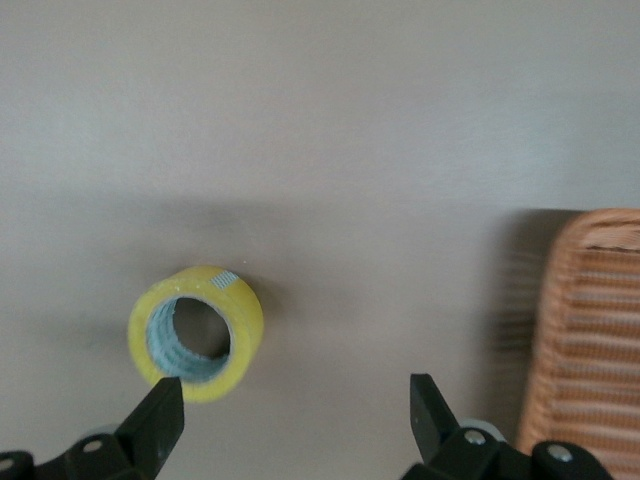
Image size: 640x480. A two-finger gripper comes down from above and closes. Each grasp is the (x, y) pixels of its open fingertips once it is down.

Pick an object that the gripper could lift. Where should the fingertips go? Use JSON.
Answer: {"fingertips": [[157, 272], [189, 308]]}

